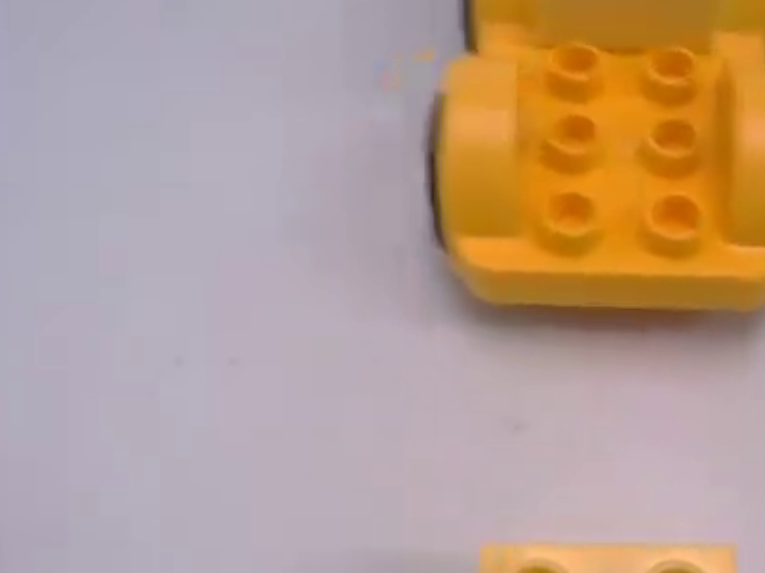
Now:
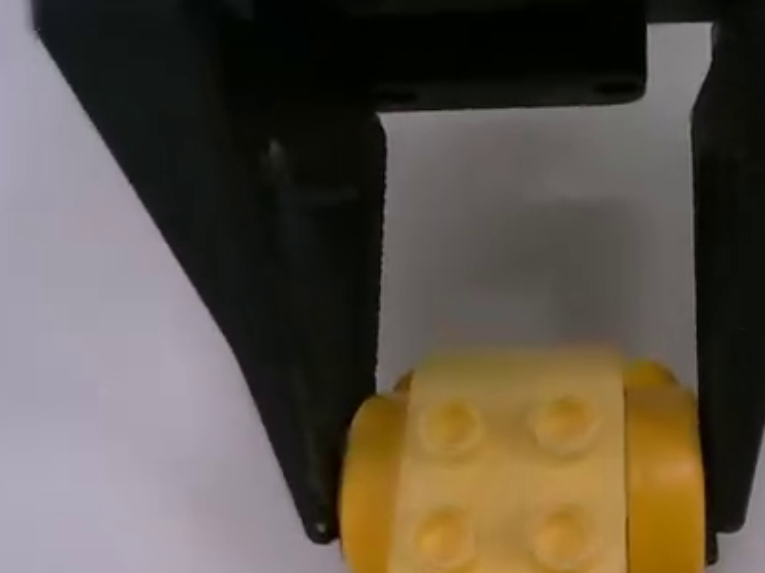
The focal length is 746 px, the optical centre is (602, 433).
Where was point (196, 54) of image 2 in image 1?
out of view
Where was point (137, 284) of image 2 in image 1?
out of view
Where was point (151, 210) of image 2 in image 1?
out of view
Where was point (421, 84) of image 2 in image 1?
moved
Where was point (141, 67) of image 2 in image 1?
out of view
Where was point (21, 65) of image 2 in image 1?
out of view
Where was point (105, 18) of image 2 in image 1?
out of view
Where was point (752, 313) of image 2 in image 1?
out of view
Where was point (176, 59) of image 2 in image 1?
out of view
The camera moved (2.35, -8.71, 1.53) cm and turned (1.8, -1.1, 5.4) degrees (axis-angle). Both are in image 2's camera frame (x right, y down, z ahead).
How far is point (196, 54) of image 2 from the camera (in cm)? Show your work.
Match in image 1: out of view, so can't triangulate
Estimated depth ≈ 8.2 cm
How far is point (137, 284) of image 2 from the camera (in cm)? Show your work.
Match in image 1: out of view, so can't triangulate
Estimated depth ≈ 16.9 cm
